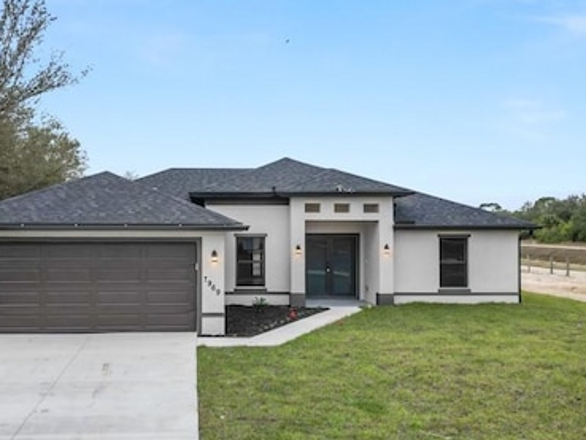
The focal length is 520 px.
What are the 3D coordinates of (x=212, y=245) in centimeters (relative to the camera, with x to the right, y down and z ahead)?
(-177, 56, 1102)

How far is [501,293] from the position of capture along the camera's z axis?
1613cm

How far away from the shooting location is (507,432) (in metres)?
5.85

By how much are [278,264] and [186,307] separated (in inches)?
169

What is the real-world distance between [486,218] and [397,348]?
25.5ft

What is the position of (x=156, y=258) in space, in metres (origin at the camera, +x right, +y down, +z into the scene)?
(-2.97, 0.83, 10.90)

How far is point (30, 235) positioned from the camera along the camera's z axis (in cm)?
1024

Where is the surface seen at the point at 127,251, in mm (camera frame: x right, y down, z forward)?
(-3569, 690, 10768)

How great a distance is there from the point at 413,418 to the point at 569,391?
104 inches

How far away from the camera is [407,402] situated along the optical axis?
22.1ft

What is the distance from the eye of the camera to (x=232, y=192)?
14.5 meters

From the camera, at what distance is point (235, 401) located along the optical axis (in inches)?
259

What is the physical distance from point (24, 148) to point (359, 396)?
66.0 ft

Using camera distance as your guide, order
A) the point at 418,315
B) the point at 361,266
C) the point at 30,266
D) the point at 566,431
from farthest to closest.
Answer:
the point at 361,266 > the point at 418,315 > the point at 30,266 > the point at 566,431

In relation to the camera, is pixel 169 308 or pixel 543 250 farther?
pixel 543 250

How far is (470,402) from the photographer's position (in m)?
6.81

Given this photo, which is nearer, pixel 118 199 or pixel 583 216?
pixel 118 199

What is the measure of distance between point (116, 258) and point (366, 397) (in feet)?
20.6

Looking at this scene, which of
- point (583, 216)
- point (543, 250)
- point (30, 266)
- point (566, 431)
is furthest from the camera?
point (583, 216)

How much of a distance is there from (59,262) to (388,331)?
7180 mm

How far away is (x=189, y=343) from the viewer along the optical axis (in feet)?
32.4

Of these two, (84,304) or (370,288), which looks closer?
(84,304)

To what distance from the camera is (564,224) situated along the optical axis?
57422 millimetres
